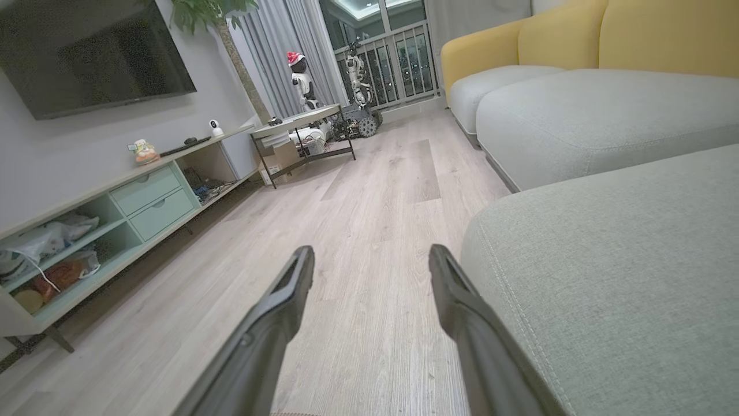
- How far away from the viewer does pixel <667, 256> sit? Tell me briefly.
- In camera coordinates, pixel <667, 256> has a depth of 0.28 m.
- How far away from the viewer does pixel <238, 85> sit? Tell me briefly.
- In camera coordinates, pixel <238, 85> has a depth of 2.92 m.
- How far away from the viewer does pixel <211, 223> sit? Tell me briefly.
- In camera coordinates, pixel <211, 223> has a depth of 2.07 m.
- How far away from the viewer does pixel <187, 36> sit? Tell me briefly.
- In camera coordinates, pixel <187, 36> has a depth of 2.39 m.
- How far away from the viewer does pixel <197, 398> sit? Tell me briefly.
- In camera coordinates, pixel <197, 398> has a depth of 0.07 m.
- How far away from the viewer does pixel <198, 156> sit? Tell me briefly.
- In camera coordinates, pixel <198, 156> has a depth of 2.18 m.
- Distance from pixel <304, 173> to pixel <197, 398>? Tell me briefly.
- The vector from pixel <197, 398> to pixel <304, 173> has a length of 2.55 m.
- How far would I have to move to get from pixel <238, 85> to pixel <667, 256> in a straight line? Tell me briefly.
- The segment joining pixel <238, 85> and pixel <667, 256> has a length of 3.37 m.
